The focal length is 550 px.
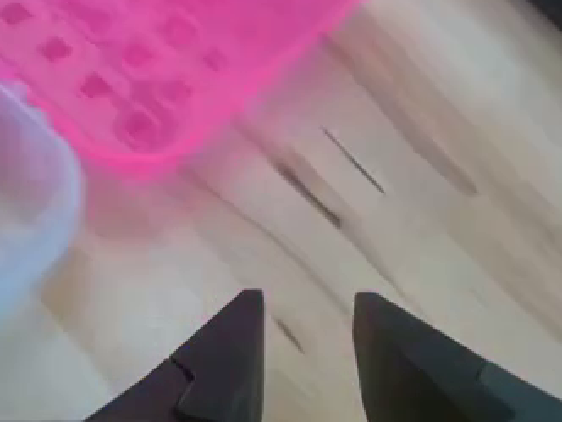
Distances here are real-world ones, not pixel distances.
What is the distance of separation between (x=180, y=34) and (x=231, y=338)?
0.412 ft

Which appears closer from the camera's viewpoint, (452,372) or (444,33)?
(452,372)

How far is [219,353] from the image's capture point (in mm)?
76

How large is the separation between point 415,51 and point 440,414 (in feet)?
0.556

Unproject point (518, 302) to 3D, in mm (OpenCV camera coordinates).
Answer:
(76, 29, 178)

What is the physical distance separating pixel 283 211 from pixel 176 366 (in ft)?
0.325

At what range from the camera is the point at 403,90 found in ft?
0.660

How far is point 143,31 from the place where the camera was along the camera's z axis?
0.175m

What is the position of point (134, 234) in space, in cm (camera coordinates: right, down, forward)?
(-4.1, 0.7, 15.2)

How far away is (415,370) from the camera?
0.244ft

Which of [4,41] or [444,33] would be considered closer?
[4,41]

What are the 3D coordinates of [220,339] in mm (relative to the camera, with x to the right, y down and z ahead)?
(-9, 19, 81)

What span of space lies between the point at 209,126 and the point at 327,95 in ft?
0.150

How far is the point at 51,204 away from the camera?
137 millimetres

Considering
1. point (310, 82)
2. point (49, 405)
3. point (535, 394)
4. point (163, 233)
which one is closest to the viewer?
point (535, 394)

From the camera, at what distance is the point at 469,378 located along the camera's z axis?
0.070 metres

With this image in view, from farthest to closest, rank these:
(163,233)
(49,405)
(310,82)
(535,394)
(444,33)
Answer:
(444,33), (310,82), (163,233), (49,405), (535,394)

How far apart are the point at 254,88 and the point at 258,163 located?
26 millimetres

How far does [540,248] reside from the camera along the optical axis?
18.9 cm

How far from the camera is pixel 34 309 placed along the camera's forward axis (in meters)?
0.136

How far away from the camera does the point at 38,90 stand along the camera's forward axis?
0.156 meters

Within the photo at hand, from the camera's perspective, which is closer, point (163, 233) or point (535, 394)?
point (535, 394)
